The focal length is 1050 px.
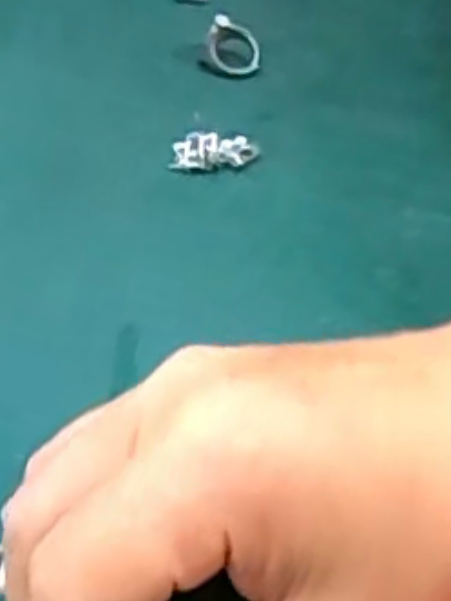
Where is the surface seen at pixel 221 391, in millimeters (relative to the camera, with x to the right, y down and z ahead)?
(-1, 17, 206)

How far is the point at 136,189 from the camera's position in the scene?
1.227 ft

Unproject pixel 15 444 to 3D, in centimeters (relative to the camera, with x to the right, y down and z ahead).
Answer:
(-5.7, 3.9, 29.1)

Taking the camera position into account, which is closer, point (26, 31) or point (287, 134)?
point (287, 134)

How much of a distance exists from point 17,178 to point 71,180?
0.020m

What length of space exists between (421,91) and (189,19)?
10.5cm

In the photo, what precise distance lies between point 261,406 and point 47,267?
0.158 m

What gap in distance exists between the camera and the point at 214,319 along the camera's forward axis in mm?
331

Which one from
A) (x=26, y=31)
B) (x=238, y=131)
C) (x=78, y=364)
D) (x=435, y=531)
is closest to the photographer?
(x=435, y=531)

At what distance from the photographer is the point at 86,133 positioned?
1.292ft

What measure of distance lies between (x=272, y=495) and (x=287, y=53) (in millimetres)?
284

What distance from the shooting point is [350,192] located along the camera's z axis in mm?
380

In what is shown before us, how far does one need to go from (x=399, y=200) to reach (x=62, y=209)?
0.119 meters

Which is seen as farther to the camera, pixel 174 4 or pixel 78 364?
pixel 174 4

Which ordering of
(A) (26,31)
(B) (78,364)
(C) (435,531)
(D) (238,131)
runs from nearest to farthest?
(C) (435,531) < (B) (78,364) < (D) (238,131) < (A) (26,31)

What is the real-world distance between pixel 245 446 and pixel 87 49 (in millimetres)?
277

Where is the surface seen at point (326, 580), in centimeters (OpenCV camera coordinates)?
(1.8, 5.1, 20.6)

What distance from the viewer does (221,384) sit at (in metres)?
0.208

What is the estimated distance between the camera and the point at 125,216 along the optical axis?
0.362m

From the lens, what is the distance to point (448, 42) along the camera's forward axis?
0.455 meters

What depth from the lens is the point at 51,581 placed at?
8.01 inches

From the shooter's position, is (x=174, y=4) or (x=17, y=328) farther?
(x=174, y=4)

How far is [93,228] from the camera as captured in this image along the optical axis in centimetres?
35.9
